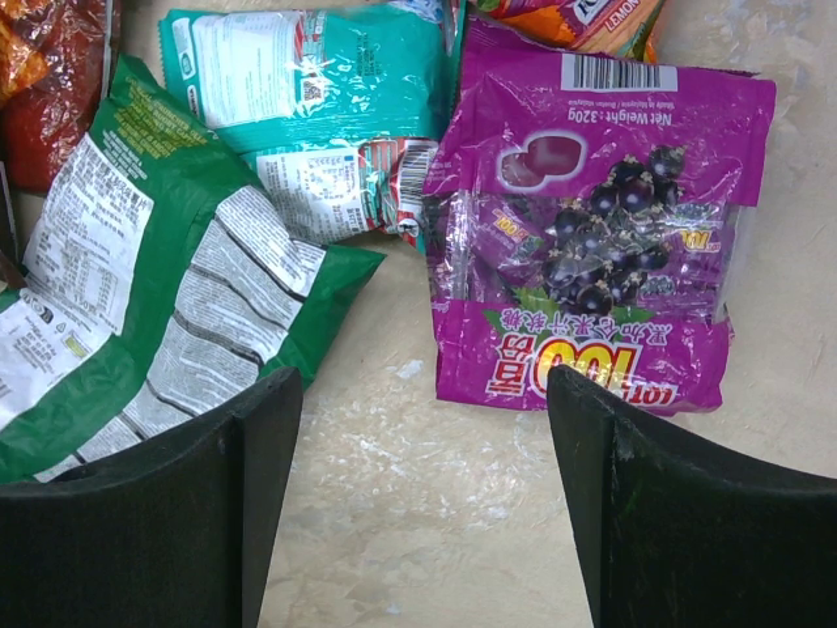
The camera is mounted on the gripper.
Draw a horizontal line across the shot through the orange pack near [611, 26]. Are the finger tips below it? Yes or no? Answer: Yes.
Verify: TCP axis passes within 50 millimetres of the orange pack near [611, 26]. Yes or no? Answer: no
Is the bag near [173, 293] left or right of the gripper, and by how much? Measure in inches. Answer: About 5.2 inches to the left, I think.
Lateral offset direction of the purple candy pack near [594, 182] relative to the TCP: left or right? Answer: Right, judging by the image.
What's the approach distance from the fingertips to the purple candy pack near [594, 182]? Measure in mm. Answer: 105 millimetres more.
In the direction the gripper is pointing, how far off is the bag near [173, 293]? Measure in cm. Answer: The bag near [173, 293]: 9.6 centimetres.
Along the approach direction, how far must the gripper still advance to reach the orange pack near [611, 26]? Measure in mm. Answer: About 178 millimetres, forward only.
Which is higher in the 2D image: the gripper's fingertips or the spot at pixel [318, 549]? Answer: In the 2D image, the gripper's fingertips appear higher than the spot at pixel [318, 549].
